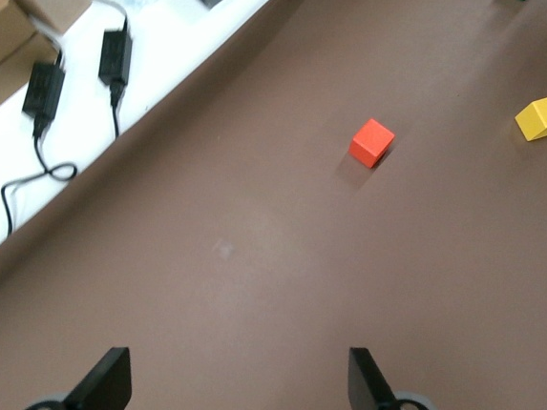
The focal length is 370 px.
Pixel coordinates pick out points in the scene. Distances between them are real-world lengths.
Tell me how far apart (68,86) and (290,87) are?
392 millimetres

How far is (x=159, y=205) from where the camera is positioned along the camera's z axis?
60.9 cm

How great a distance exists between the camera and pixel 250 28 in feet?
2.317

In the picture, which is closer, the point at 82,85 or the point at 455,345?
the point at 455,345

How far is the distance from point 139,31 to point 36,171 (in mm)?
315

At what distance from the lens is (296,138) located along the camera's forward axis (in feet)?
2.096

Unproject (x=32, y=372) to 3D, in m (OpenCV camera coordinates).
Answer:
(-0.364, 0.253, 0.538)

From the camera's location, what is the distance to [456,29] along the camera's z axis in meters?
0.695

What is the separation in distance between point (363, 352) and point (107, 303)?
526 millimetres

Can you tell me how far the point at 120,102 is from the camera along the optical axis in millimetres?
642

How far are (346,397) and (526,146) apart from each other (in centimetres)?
50.1

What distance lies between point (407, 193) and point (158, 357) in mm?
465

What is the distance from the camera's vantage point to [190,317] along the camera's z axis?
1.827ft

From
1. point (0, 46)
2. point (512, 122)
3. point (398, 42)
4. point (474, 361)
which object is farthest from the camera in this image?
point (398, 42)

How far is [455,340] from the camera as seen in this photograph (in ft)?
1.767

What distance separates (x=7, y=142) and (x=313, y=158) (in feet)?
1.708

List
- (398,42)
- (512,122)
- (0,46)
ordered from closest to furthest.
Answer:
(0,46), (512,122), (398,42)

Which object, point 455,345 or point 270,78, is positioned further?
point 270,78

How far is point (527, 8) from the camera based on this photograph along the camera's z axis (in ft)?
2.309

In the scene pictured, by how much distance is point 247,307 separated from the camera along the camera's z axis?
1.835 ft

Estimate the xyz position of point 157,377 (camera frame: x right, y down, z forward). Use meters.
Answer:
(-0.172, 0.255, 0.533)

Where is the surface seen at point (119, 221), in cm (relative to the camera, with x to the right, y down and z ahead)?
(-25.4, 2.8, 60.2)

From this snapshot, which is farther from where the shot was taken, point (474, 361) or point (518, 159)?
point (518, 159)
